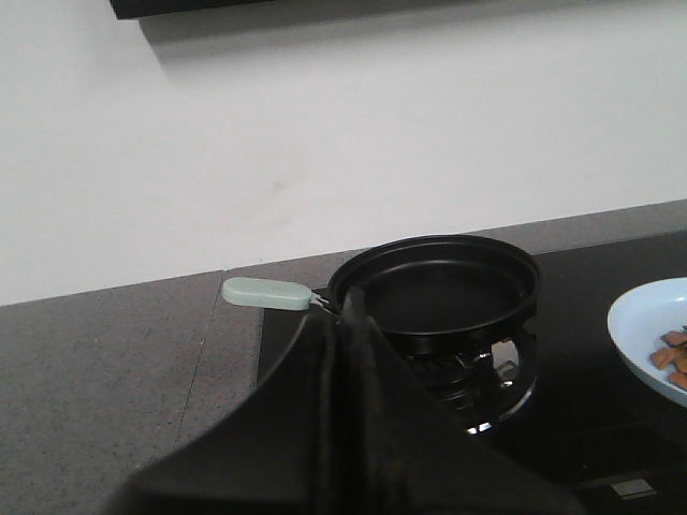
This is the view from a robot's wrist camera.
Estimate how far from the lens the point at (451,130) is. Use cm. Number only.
65.4
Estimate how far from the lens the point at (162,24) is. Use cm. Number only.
57.4
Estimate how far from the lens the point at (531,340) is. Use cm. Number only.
44.6
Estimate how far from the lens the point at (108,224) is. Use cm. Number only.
66.3
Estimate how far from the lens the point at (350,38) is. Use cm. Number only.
59.8
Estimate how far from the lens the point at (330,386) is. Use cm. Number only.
9.8
